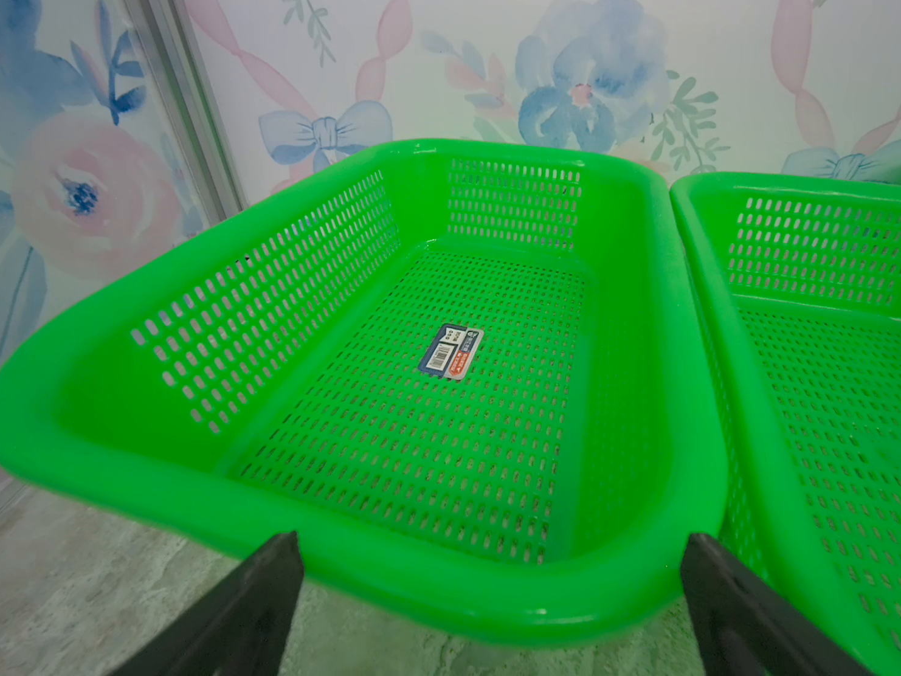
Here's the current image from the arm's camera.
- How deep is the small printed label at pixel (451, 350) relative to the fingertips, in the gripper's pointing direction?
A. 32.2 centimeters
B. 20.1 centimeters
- B
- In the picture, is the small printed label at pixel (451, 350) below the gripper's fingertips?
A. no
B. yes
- A
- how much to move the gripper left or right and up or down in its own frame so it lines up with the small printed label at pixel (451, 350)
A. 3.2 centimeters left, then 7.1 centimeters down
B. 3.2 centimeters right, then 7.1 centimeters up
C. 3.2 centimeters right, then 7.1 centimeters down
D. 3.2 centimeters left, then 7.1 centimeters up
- A
